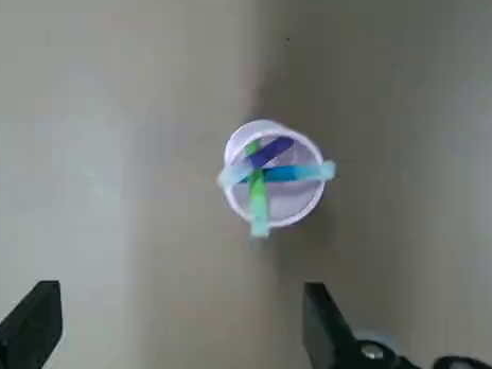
forward gap from fingertips along the tool axis to the green pen @ 259,203 ... 0.220 m
finger-to-darker blue pen @ 271,150 gap ... 0.273 m
in-plane offset from the tool axis to the light blue pen @ 280,174 ... 0.073 m right, then 0.003 m up
